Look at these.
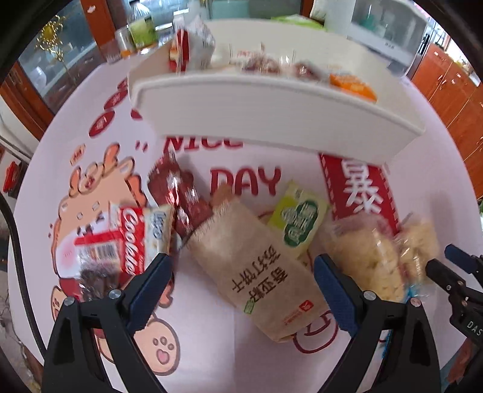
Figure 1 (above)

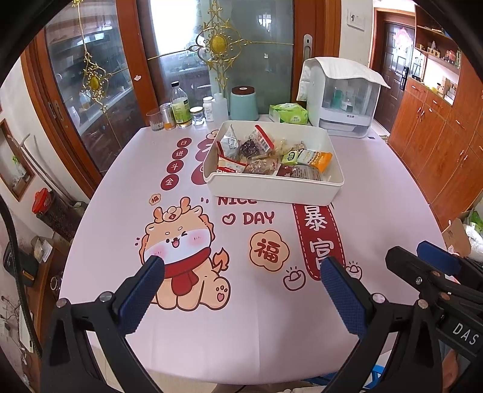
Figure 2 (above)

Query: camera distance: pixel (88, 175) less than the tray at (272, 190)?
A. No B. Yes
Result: A.
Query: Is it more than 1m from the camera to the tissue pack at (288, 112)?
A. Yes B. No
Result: B.
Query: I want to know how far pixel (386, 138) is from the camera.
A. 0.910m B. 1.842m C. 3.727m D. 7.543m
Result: B.
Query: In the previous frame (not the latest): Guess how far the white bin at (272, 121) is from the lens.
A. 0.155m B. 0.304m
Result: A.
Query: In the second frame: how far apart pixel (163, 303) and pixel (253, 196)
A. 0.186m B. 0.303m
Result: B.
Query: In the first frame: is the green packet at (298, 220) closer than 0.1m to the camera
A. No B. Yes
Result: A.
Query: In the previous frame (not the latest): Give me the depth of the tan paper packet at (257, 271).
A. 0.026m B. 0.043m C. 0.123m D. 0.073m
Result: C.
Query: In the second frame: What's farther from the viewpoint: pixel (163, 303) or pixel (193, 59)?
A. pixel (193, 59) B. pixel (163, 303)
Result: A.
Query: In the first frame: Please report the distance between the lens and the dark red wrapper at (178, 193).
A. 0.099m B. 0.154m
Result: B.
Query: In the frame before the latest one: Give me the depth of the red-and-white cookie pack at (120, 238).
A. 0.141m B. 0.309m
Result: A.
